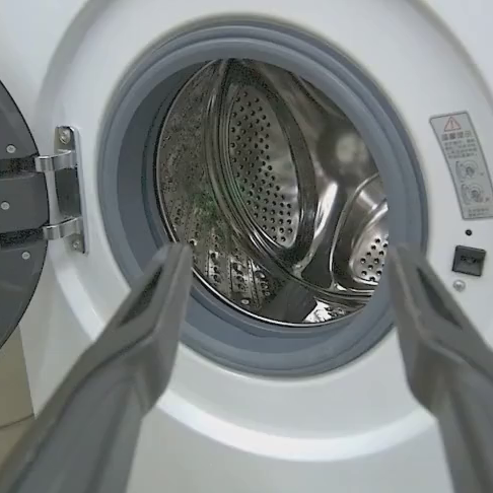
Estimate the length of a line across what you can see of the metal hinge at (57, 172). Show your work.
Real size ≈ 11.3 cm
Edge pixels: (54, 132), (63, 239)
Size in the image = √((63 - 54)² + (239 - 132)²) = 107 px
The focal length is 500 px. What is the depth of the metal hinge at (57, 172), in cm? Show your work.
Distance = focal length × real size / size in the image = 500 × 11.3 / 107 = 52.8 cm
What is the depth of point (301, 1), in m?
0.377
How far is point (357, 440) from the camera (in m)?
0.470
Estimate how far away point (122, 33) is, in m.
0.457
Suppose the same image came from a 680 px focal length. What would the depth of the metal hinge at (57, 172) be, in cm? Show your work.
Distance = focal length × real size / size in the image = 680 × 11.3 / 107 = 71.8 cm
